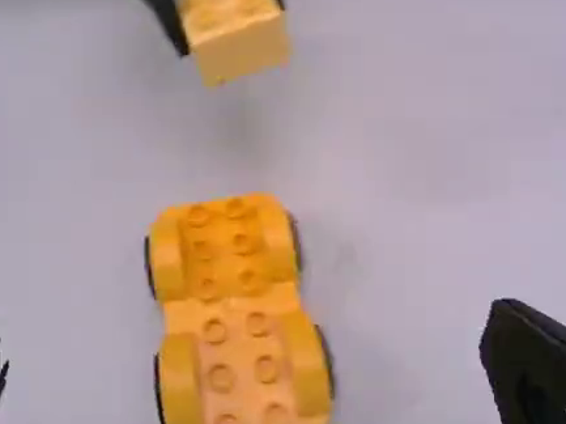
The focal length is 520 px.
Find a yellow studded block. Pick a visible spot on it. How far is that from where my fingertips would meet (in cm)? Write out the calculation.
Where the fingertips would meet: pixel (243, 333), depth ≈ 9.5 cm
Yellow studded block: pixel (233, 20), depth ≈ 16.8 cm
Forward = object depth - fingertip depth = 16.8 - 9.5 = 7.3 cm
Right of the fingertips ≈ -0.3 cm
Down from the fingertips ≈ -7.6 cm
Total distance = √(forward² + right² + down²) = √(7.3² + (-0.3)² + (-7.6)²) = 10.5 cm
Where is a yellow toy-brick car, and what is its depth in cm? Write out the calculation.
Pixel: (242, 361)
Opposite edges: (165, 335), (306, 314)
Size in pixels = √((306 - 165)² + (335 - 314)²) = 143 px
Real size ≈ 5.1 cm
Distance from the camera = focal length × real size / size in pixels = 520 × 5.1 / 143 = 18.5 cm
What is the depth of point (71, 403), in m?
0.19
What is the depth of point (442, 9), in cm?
31.7
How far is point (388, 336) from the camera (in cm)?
20.2
